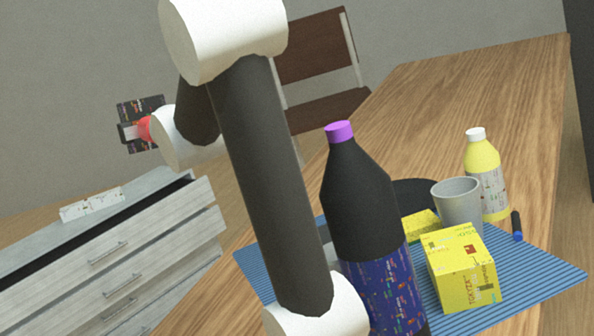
Would you say pixel 565,166 lies more than 4.9 meters from where the camera is?
nope
Would you say the marker near 516,225 lies more than 2 meters from where the camera is?
nope
Would you say pixel 491,213 lies more than 2 meters from where the camera is?
nope
Would you say the box near 460,269 lies more than 1 meter from where the camera is?
nope
Would you say the bottle near 370,236 lies more than 0.49 meters from where the camera is?
yep
Would you say pixel 51,311 lies more than 1.1 meters from where the camera is?
yep
How much is the distance from the cup near 459,204 to the box near 460,269, in meters?
About 0.152 meters.
Which has the lower depth value, pixel 351,304 or the cup near 459,204?
The closer one is pixel 351,304.
